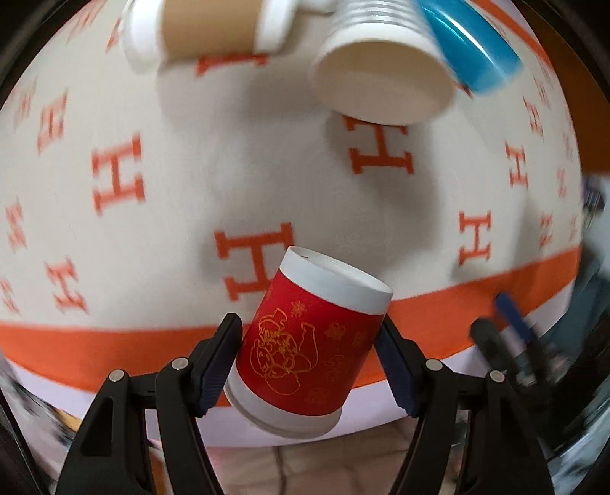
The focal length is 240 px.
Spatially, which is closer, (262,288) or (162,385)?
(162,385)

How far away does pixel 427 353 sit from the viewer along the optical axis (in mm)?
179

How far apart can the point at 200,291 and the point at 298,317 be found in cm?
8.3

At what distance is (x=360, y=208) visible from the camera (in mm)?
141

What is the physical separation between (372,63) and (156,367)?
0.783 ft

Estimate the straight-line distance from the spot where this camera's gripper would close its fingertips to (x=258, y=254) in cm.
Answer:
4.6

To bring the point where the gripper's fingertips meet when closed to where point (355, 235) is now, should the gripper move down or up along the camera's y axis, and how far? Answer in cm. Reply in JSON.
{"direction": "up", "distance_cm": 4.9}

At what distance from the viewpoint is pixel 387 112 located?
110 mm

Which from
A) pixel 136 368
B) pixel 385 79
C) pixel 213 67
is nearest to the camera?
pixel 385 79

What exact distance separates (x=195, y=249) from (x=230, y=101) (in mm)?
94

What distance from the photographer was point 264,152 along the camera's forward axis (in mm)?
125

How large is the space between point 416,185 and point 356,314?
0.354 feet

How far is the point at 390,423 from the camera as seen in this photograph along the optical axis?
216 mm

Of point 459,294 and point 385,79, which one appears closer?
point 385,79

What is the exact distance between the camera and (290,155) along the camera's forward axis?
128 mm

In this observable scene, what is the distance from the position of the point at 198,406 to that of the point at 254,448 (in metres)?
0.197

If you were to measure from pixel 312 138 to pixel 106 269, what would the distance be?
166mm

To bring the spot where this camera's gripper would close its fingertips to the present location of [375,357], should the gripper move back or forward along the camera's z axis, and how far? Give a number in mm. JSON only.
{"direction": "forward", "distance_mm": 40}

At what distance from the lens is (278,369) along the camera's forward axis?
0.084 meters

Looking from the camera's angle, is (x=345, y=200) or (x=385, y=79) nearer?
(x=385, y=79)

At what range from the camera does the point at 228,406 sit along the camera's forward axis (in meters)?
0.163

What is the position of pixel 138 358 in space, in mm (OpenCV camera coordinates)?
(-132, 80, 142)

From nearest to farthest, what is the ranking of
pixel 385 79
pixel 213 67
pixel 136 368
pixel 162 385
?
1. pixel 162 385
2. pixel 385 79
3. pixel 213 67
4. pixel 136 368

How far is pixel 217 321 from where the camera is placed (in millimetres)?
144

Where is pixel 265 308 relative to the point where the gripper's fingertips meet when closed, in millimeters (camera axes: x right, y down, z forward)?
(-16, -14, -35)

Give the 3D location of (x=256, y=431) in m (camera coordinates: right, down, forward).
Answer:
(-0.045, 0.165, 0.175)

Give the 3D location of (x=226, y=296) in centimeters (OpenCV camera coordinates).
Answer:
(-4.9, 2.4, 14.1)
